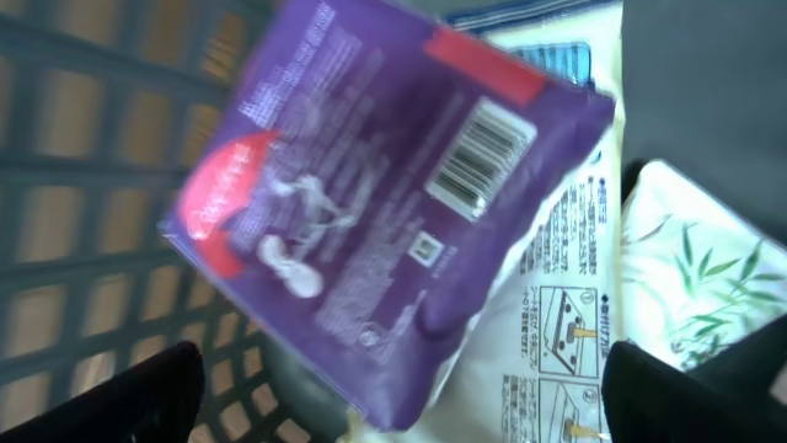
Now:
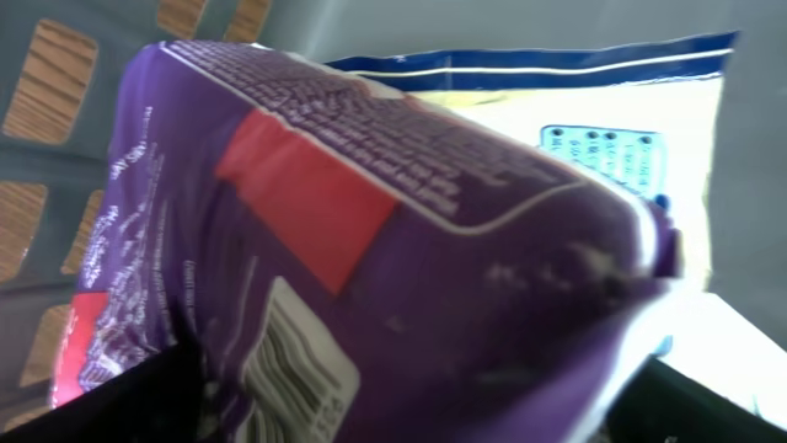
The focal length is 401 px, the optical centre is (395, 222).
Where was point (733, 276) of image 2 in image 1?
[692, 163]
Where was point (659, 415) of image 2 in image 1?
on the gripper
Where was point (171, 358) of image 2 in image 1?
on the gripper
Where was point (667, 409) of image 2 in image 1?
on the gripper
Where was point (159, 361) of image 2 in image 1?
on the gripper
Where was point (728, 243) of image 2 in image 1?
[688, 140]
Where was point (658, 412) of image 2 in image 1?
on the gripper
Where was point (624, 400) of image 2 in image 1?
on the gripper
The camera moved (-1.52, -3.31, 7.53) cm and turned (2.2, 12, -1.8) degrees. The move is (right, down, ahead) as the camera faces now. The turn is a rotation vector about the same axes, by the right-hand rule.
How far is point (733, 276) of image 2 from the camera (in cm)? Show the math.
Same point in image 1: (692, 163)
Lens distortion: small
With the camera's turn undone = (692, 163) rotated by (-2.2, -12, 1.8) degrees = (578, 192)
Parallax in x = 578 - 733 = -155 px
Pixels from centre = 578 - 395 = 183 px
Depth = (focal length · move right - pixels from centre · move ahead) / parallax = (401 · (-1.52) - 183 · 7.53) / (-155) = (-609.52 - 1377.99) / (-155) = -1987.51 / (-155) = 12.8 cm
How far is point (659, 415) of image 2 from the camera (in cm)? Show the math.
Same point in image 1: it moves with the camera, so can't triangulate
Estimated depth ≈ 7.5 cm
